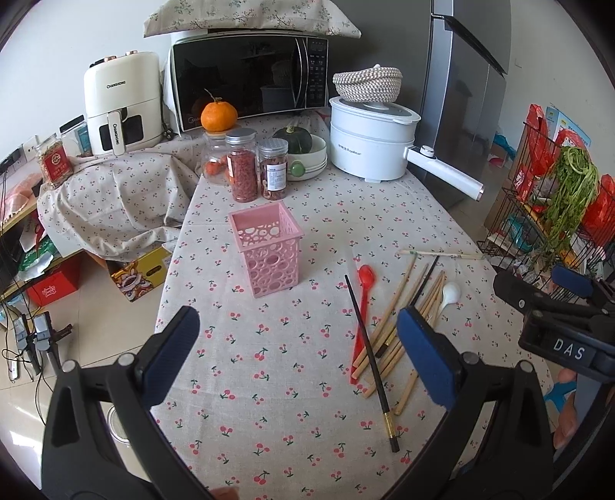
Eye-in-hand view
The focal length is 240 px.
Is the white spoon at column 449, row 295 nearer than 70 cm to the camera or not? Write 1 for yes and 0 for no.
1
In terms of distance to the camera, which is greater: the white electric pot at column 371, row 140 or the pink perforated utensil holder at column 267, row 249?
the white electric pot
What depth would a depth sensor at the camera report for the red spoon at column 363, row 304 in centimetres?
31.4 cm
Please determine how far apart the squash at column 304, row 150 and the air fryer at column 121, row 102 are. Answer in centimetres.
50.0 cm
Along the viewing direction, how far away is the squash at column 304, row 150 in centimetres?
51.9 cm
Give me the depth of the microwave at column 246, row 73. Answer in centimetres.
49.5 cm
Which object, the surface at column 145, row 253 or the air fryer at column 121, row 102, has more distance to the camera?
the surface at column 145, row 253
